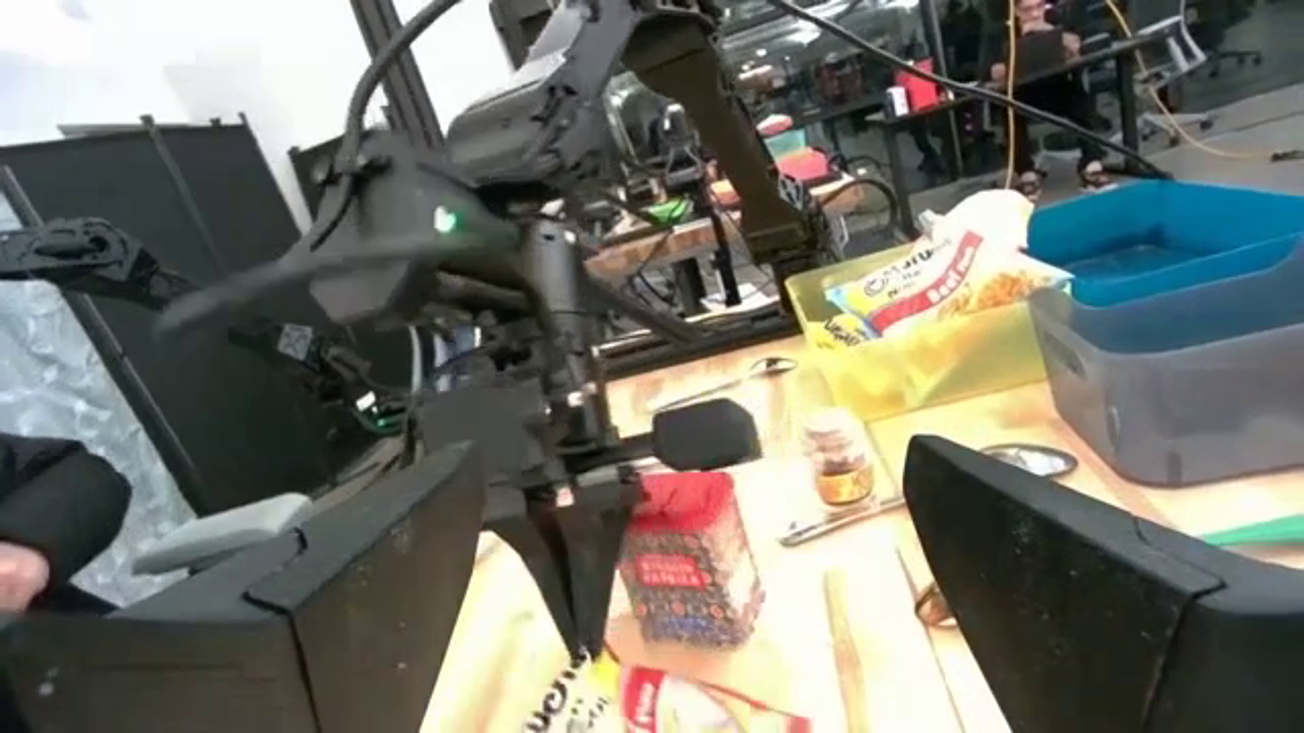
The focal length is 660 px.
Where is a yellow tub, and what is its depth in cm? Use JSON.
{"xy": [966, 357], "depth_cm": 48.8}
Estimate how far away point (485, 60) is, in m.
3.612
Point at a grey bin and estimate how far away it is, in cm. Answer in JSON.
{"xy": [1174, 365], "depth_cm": 32.7}
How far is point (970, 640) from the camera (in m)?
0.090
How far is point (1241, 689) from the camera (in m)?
0.054
